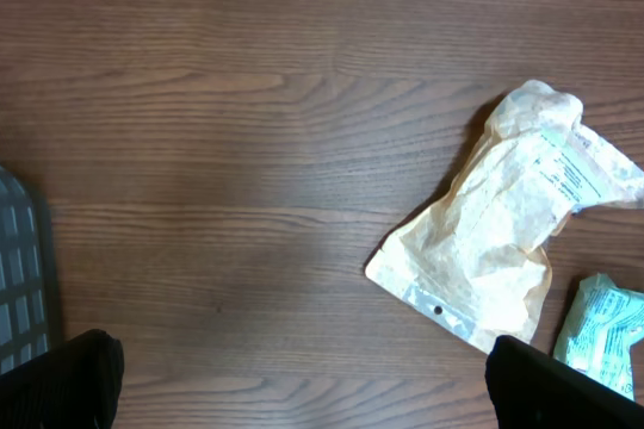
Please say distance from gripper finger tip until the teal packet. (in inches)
14.8 inches
